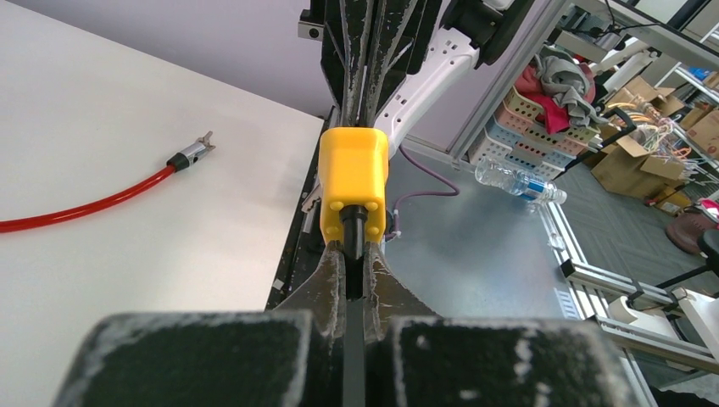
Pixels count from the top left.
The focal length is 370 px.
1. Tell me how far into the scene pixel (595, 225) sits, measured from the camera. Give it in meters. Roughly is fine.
2.60 m
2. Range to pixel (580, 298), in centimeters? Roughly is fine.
66 cm
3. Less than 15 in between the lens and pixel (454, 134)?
No
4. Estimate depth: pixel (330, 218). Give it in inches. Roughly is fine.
5 in
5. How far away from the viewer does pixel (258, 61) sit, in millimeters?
753 mm
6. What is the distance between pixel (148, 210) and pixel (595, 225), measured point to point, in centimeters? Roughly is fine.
289 cm
